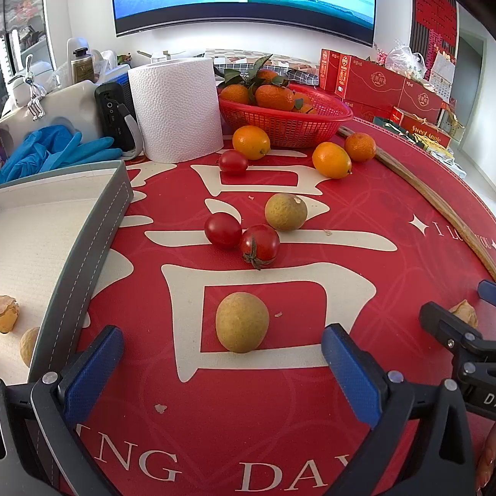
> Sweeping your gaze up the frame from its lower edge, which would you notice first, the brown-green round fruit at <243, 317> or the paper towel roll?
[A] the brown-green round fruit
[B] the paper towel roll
A
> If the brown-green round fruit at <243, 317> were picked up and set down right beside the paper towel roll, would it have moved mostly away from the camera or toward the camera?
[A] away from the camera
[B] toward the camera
A
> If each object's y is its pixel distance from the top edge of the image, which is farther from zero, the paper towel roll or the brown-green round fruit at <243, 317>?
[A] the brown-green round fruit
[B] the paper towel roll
A
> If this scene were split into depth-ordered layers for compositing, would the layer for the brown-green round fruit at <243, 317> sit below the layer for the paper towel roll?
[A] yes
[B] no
B
